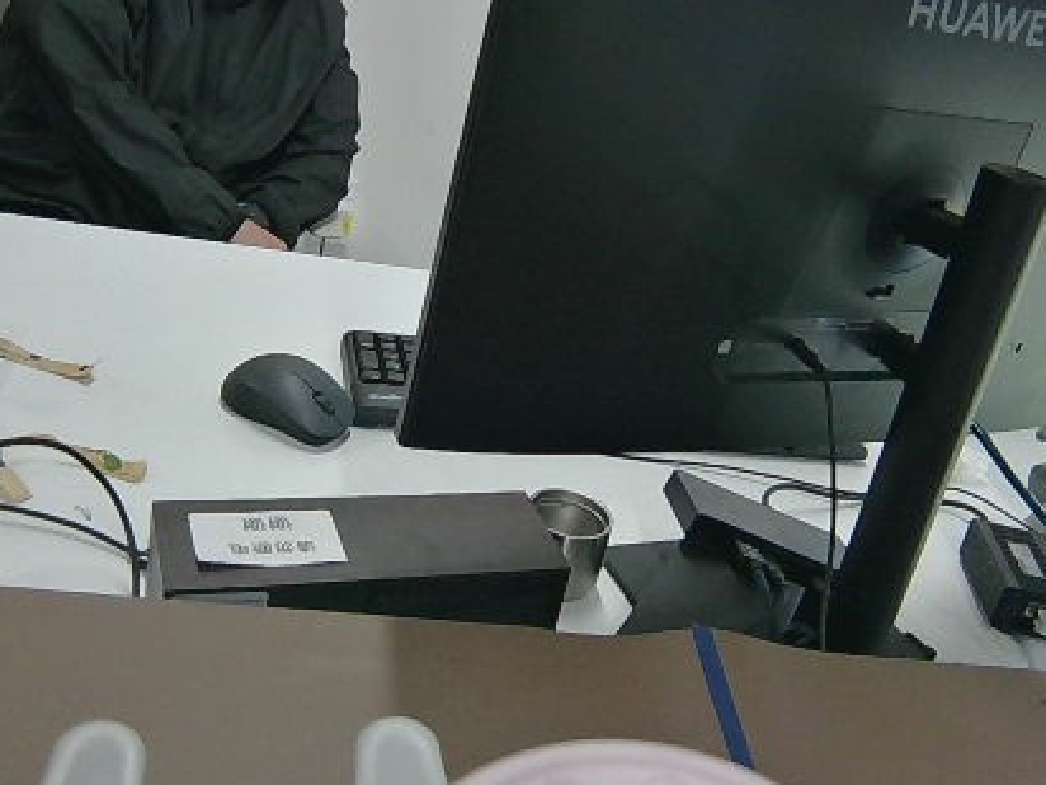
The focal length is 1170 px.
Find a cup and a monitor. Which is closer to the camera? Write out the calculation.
Cup: at (582, 527), depth ≈ 76.8 cm
Monitor: at (750, 69), depth ≈ 56.6 cm
Compare the depths: 56.6 < 76.8
Answer: monitor
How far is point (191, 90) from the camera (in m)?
1.610
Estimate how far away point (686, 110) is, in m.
0.566
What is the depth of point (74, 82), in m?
1.470
